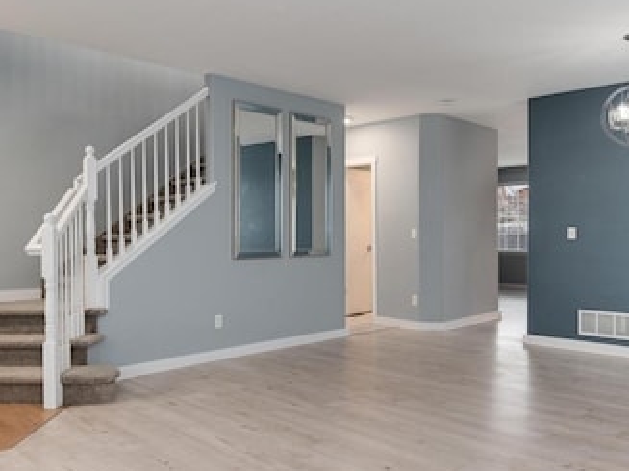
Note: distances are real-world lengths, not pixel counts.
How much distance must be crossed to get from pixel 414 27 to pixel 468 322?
4.68 m

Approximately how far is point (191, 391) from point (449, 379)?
2.09m

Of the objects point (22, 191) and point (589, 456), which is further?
point (22, 191)

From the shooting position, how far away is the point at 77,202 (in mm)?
4404

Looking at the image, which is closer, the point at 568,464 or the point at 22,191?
the point at 568,464

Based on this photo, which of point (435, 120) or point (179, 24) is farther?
point (435, 120)

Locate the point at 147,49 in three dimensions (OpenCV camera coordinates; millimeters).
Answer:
(-1368, -1520, 4733)

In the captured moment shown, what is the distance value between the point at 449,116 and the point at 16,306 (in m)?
5.48

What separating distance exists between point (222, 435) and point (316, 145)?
12.8 feet

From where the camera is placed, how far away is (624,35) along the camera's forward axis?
177 inches

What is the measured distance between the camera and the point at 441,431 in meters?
3.59

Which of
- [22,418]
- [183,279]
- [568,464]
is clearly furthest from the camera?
[183,279]

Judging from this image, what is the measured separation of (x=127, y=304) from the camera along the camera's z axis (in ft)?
16.1

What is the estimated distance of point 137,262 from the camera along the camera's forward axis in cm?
497

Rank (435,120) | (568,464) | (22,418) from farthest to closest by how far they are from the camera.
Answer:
1. (435,120)
2. (22,418)
3. (568,464)

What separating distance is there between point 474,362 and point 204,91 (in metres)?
3.59

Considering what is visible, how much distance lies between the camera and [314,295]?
258 inches

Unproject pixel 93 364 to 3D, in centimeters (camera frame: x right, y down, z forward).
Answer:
(-176, 102, 462)

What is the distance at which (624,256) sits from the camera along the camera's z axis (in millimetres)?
6009

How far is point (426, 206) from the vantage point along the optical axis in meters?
7.48

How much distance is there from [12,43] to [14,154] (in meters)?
1.06

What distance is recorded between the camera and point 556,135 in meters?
6.50

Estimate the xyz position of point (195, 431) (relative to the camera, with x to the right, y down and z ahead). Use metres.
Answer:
(-0.73, 1.19, 3.55)
